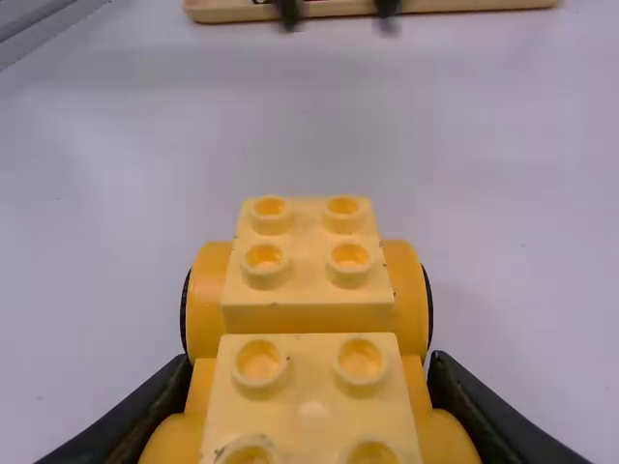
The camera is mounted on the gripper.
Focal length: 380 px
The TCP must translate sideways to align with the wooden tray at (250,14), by 6.0 centimetres left.
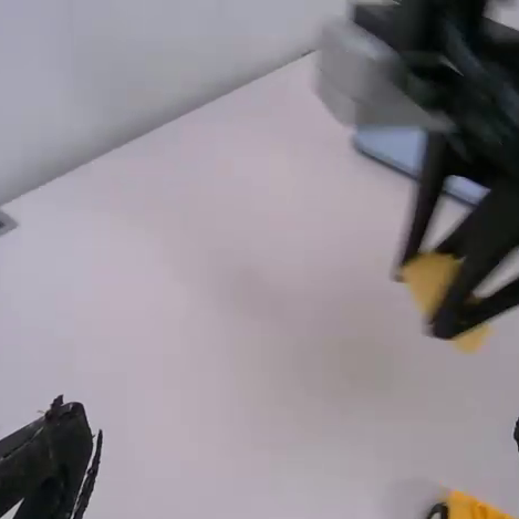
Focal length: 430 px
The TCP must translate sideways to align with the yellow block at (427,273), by 6.3 centimetres right.
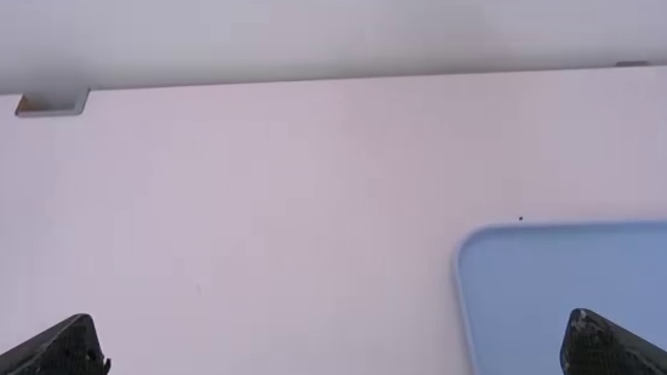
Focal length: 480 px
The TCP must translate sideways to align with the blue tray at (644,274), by 22.4 centimetres right.
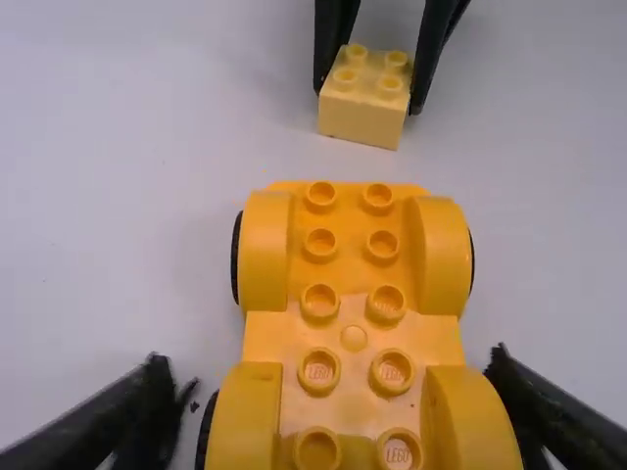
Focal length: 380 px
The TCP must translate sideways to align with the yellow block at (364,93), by 1.5 centimetres right.
